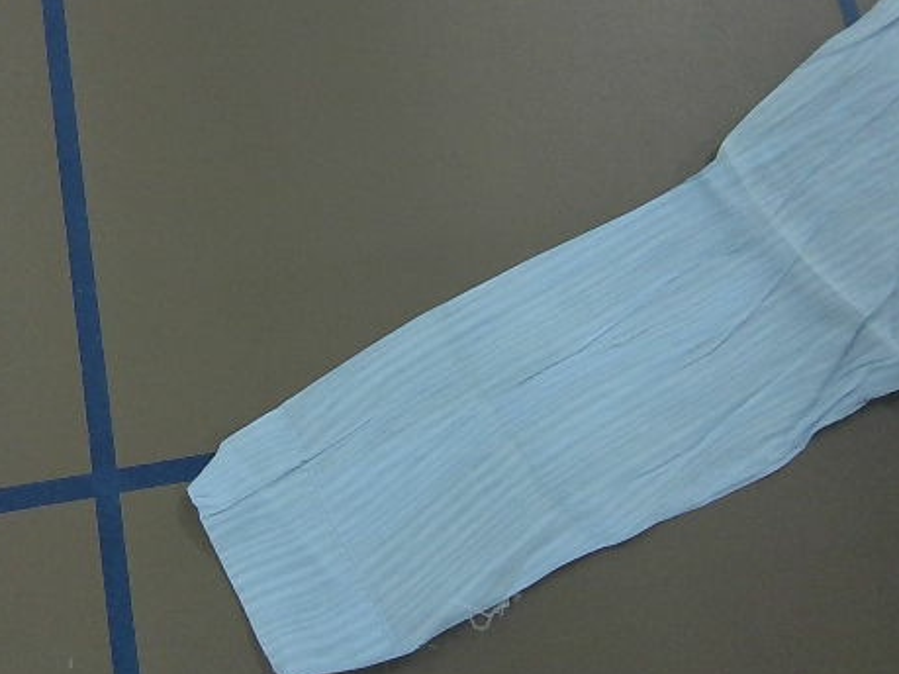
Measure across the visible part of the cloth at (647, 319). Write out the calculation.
Real size ~ 13.2 cm
Endpoints: (587, 234), (757, 476)
Size in pixels = sqrt((757 - 587)**2 + (476 - 234)**2) = 296 px
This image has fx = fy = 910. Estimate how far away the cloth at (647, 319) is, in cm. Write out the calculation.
Distance = focal length * real size / size in pixels = 910 * 13.2 / 296 = 40.6 cm
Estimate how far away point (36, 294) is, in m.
0.398
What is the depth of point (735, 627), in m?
0.389
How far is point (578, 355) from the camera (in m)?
0.411
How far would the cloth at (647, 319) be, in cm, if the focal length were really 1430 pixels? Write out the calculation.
Distance = focal length * real size / size in pixels = 1430 * 13.2 / 296 = 63.8 cm
